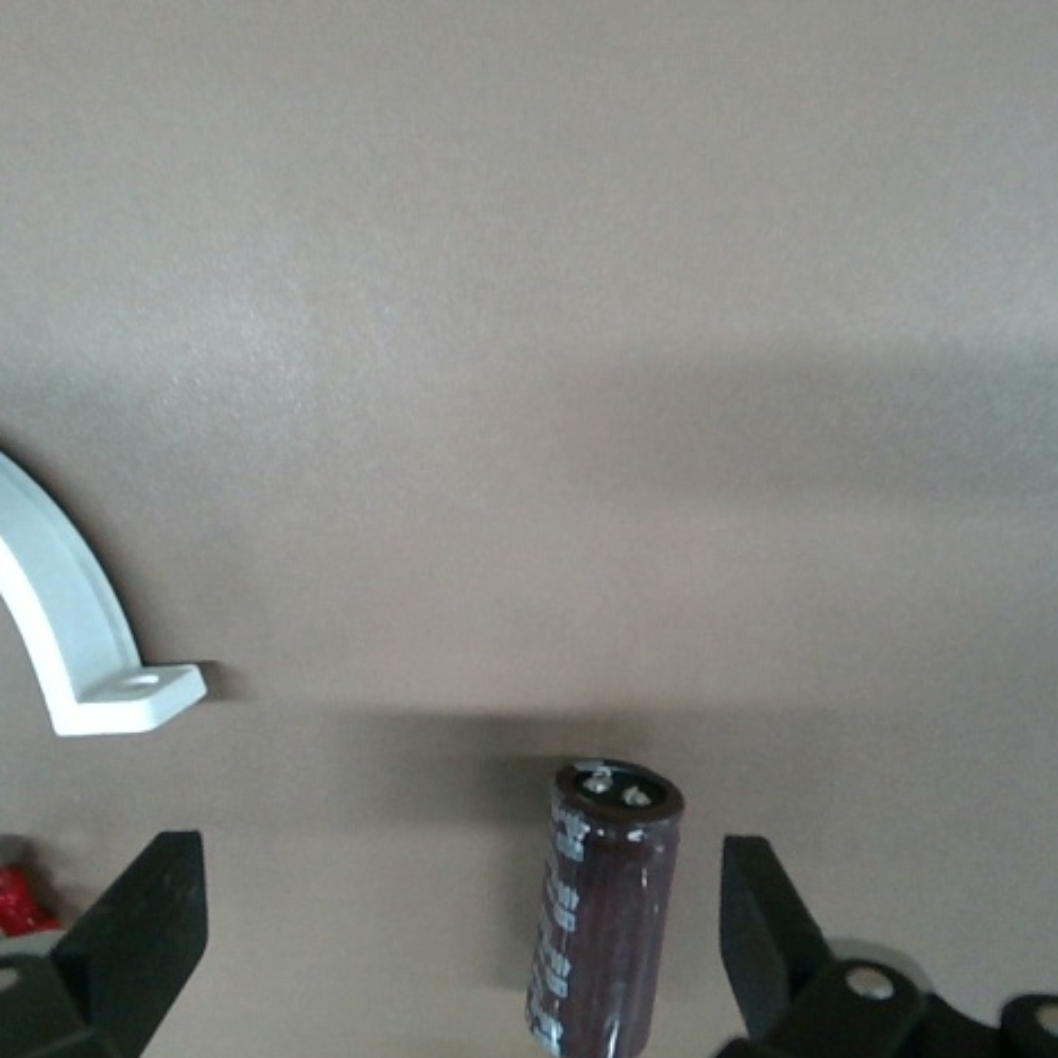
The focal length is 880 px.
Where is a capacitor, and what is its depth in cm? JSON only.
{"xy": [604, 914], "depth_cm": 18.5}
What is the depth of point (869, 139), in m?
0.18
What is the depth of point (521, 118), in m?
0.19
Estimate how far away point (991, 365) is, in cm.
18.6
